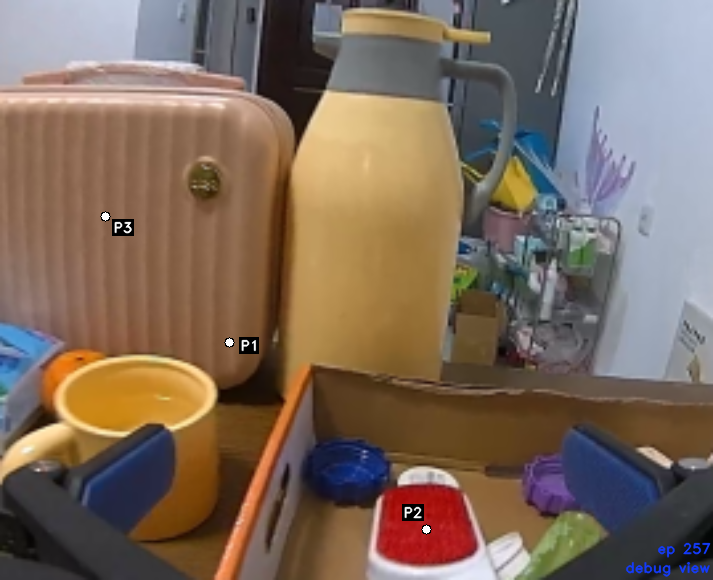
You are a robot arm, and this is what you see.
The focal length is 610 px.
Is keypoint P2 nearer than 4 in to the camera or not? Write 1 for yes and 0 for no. 0
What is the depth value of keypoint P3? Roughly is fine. ~17 in
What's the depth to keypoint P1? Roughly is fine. ~18 in
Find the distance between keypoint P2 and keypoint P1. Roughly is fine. ~9 in
